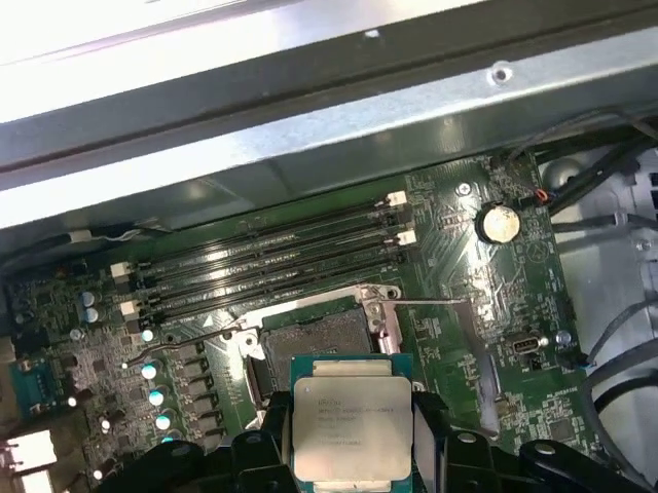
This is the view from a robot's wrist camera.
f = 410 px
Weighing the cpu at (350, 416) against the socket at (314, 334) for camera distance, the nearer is the cpu.
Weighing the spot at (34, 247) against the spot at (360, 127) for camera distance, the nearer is the spot at (360, 127).
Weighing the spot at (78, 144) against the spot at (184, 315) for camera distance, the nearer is the spot at (78, 144).
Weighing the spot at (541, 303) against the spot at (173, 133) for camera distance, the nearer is the spot at (173, 133).
